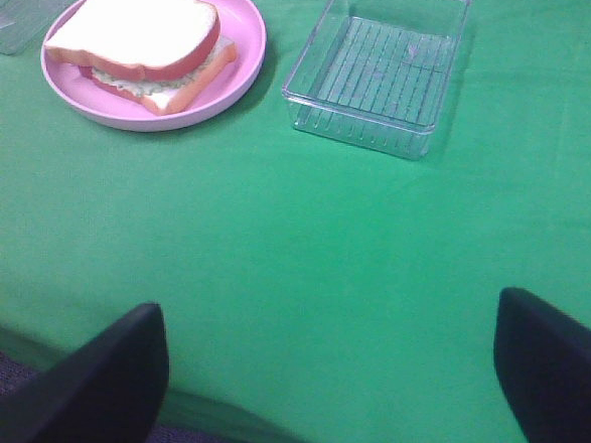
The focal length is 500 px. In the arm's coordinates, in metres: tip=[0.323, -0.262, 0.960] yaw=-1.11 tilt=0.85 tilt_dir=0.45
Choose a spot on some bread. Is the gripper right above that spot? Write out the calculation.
Bread: pixel (122, 29)
Going straight down, the gripper lands at: (308, 419)
Gap right in the image ≈ -0.166 m
Gap up in the image ≈ 0.316 m
Image right, in the arm's axes = (cos(yaw), sin(yaw)) = (cos(-1.11), sin(-1.11)) = (0.445, -0.896)
Image up, in the arm's axes = (-sin(yaw), cos(yaw)) = (0.896, 0.445)
Move = gap right · image right + gap up · image up = -0.166 · (0.445, -0.896) + 0.316 · (0.896, 0.445) = (0.209, 0.289) m
Goal = tip + move = (0.323, -0.262) + (0.209, 0.289) = (0.532, 0.027) m
Distance to move = √(0.209² + 0.289²) = 0.357 m
Lined up (within 0.02 m)? 0.357 ≥ 0.02, so no
